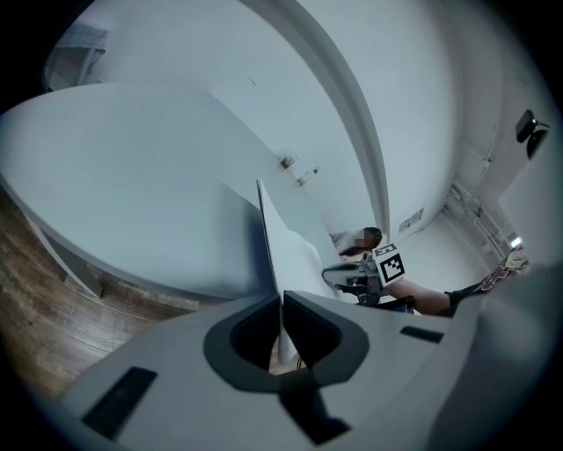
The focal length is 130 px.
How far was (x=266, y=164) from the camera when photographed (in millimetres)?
523

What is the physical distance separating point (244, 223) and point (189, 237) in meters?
0.089

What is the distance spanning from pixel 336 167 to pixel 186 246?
126.3cm

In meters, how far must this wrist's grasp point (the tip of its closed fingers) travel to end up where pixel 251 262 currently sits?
0.066

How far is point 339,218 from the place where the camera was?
1583 mm

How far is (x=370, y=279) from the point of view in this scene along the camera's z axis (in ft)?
0.826

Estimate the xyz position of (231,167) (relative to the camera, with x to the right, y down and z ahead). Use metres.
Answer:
(-0.102, -0.124, 0.260)

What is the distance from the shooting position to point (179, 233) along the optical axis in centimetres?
10.4

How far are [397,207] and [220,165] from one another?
6.740 ft

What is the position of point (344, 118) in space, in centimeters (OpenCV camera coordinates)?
(48.2, -80.8, 78.2)

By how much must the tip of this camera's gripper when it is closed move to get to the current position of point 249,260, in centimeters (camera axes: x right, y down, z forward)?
(-4.6, -1.1, 5.0)

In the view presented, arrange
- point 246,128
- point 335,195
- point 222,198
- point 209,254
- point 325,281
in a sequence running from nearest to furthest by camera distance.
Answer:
point 209,254
point 222,198
point 325,281
point 246,128
point 335,195

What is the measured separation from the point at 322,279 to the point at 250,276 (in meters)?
0.222

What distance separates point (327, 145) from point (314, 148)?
0.113m

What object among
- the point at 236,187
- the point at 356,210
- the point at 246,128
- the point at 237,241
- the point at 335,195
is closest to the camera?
the point at 237,241

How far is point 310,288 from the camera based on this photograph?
8.78 inches

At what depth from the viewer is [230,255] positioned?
0.141 meters

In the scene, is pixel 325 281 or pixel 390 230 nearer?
pixel 325 281

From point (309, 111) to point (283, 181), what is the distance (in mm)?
615

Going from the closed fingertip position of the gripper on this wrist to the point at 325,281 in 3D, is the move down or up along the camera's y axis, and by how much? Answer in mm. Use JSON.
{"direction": "down", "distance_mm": 85}

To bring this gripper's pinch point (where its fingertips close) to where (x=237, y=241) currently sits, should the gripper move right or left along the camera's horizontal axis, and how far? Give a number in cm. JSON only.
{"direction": "left", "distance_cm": 6.1}

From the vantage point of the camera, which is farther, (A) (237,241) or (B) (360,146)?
(B) (360,146)

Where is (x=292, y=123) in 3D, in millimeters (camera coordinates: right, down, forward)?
(86, -708, 788)

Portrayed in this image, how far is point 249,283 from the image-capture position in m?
0.139

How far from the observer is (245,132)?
59.1 cm

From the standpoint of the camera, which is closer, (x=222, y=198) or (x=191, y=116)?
(x=222, y=198)

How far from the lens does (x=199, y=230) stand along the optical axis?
12.4 centimetres
